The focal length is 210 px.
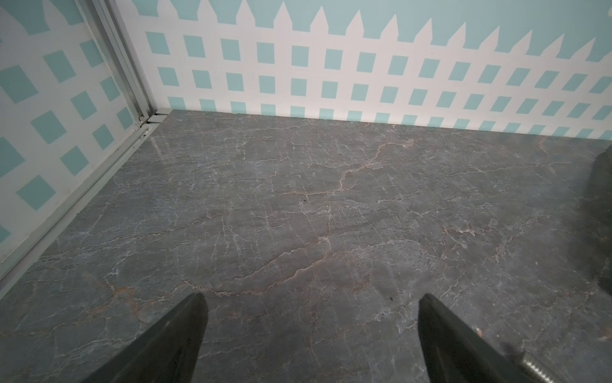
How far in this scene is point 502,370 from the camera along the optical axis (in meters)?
0.06

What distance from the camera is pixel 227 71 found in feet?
1.29

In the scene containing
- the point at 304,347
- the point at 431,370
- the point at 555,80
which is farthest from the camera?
the point at 555,80

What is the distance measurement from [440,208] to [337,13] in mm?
320

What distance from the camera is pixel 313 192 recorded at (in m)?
0.28

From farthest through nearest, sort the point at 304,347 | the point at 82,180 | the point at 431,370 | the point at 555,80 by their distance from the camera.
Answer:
1. the point at 555,80
2. the point at 82,180
3. the point at 304,347
4. the point at 431,370

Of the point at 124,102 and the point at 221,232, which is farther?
the point at 124,102

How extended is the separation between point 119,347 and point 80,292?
6.2 cm

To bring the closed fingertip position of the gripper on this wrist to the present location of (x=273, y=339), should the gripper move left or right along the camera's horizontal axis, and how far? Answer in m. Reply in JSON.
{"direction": "left", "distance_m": 0.028}

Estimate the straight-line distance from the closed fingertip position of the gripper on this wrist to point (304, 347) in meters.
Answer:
0.10

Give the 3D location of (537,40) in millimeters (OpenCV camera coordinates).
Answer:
(399, -238, 374)

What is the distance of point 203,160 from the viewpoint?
0.30m

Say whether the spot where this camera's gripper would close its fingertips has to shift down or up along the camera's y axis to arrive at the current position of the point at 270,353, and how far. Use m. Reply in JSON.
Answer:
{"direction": "down", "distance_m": 0.066}

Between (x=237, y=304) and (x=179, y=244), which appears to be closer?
(x=237, y=304)

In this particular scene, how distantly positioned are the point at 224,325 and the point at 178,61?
41.2 centimetres

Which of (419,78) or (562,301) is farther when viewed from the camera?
(419,78)

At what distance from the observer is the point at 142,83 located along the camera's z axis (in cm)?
39.4

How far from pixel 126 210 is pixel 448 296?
13.40 inches

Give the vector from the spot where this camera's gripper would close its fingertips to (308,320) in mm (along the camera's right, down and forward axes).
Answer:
(-1, 53, 81)

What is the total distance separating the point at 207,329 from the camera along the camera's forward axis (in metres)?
0.17

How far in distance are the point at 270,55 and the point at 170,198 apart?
0.28 metres

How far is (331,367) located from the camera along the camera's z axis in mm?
156

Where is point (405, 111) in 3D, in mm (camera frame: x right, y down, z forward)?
(200, -145, 451)

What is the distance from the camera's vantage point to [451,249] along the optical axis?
23.5 centimetres

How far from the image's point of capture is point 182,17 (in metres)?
0.34

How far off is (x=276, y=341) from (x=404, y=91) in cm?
44.2

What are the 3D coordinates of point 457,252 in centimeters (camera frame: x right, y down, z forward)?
(15.9, 6.9, 23.2)
